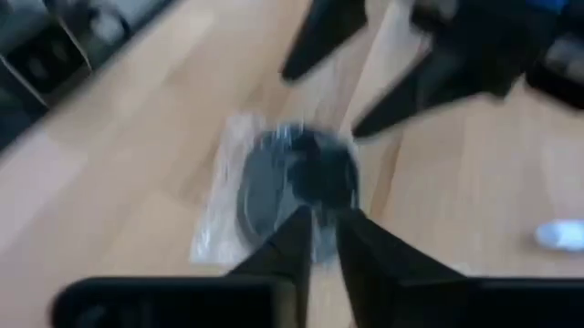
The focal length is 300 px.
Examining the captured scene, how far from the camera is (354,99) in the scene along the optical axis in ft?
0.781

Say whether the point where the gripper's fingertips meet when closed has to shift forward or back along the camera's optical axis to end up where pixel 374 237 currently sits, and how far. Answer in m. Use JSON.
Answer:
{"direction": "back", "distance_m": 0.031}

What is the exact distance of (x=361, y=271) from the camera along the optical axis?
0.077 meters

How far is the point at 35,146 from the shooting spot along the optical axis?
187 millimetres

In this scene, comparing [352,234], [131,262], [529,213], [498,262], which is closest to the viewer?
[352,234]

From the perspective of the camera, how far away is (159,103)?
0.215 metres

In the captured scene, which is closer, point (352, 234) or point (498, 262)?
point (352, 234)

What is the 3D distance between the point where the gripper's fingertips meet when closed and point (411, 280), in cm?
5.4

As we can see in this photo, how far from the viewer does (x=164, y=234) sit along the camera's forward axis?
0.169 meters

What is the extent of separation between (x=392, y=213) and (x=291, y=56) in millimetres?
115

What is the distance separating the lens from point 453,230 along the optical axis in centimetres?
19.0

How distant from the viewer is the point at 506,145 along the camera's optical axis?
23.2 cm

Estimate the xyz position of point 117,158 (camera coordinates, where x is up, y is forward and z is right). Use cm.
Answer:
(0.4, 18.9, -11.3)

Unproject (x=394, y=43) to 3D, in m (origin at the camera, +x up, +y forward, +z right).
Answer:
(0.115, 0.282, 0.094)

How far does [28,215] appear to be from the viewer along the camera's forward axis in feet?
0.545

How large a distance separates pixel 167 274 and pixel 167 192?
49 millimetres

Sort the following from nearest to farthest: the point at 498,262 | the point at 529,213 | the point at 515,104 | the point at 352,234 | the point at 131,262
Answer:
the point at 352,234 < the point at 131,262 < the point at 498,262 < the point at 529,213 < the point at 515,104

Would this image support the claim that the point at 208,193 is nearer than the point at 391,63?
Yes

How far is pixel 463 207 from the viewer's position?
199 millimetres

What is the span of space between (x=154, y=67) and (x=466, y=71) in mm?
213

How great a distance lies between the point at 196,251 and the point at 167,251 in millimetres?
16

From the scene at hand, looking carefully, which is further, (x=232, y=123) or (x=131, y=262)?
(x=232, y=123)

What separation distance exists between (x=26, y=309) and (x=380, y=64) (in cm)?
28.6

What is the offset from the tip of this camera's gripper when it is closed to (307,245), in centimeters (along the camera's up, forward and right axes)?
(-0.2, -3.4, -0.7)

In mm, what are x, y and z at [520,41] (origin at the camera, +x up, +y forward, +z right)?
(47, 112, 86)

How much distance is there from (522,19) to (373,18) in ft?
0.685

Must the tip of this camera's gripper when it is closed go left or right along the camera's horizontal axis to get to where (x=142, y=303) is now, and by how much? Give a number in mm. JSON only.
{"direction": "left", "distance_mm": 29}
